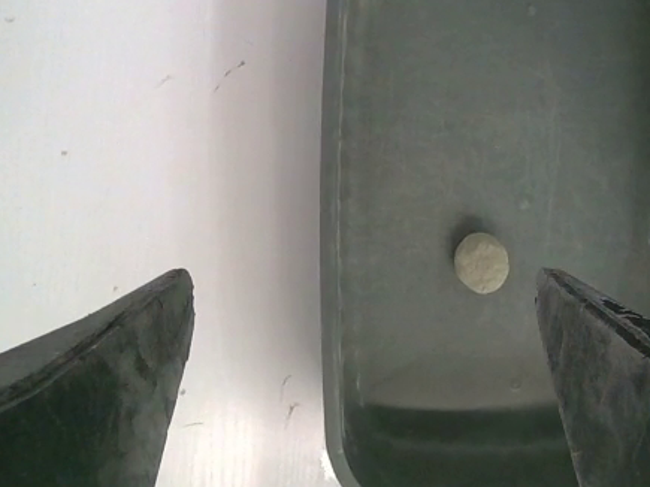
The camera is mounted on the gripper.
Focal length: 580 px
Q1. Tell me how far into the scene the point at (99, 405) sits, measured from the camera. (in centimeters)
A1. 10.4

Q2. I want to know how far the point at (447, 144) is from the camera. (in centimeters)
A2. 34.6

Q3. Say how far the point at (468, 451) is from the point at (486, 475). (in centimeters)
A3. 1.8

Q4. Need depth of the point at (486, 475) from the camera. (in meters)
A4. 0.354

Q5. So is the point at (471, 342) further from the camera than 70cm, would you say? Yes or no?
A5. No.

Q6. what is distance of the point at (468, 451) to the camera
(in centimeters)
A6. 36.5

